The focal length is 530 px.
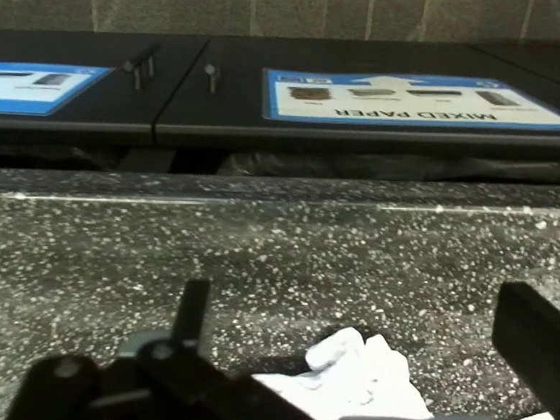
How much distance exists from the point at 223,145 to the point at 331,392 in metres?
0.233

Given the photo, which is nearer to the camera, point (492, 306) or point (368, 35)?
point (492, 306)

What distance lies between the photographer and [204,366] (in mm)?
108

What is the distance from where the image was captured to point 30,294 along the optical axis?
29.3 centimetres

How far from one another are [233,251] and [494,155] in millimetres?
278

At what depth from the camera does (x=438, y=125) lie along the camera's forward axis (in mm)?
472

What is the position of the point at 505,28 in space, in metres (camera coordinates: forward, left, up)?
(1.086, -0.446, 0.360)

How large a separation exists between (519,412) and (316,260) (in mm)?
174

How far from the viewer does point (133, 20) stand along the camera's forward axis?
1.047m

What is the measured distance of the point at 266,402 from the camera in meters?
0.090

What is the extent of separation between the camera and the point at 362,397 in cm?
29.2

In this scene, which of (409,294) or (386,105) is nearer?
(409,294)

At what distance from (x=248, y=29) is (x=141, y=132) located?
2.263ft

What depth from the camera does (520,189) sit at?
11.75 inches

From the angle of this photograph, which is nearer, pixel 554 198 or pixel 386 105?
pixel 554 198

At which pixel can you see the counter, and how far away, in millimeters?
(8, 286), 291 millimeters

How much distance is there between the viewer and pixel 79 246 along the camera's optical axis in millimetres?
282

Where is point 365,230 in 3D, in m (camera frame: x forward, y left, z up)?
(0.283, -0.045, -0.011)
